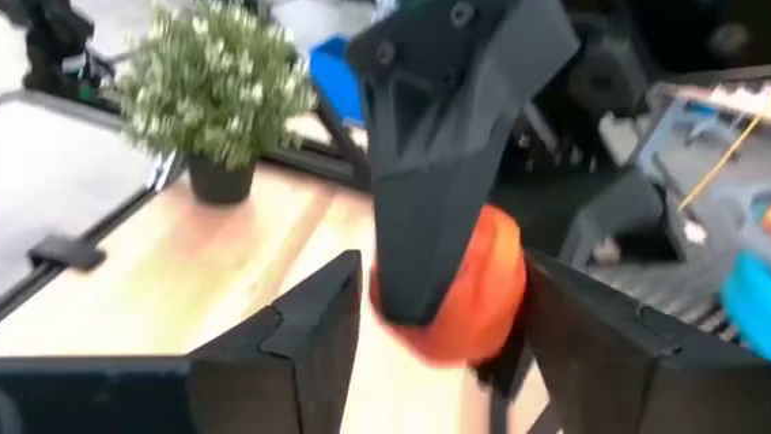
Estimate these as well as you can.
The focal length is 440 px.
Straight-line range from the fingertips to the plant seen at [212, 87]: 348 millimeters.
Measured from the fingertips, the orange toy fruit seen at [464, 338] is 22 millimeters away.
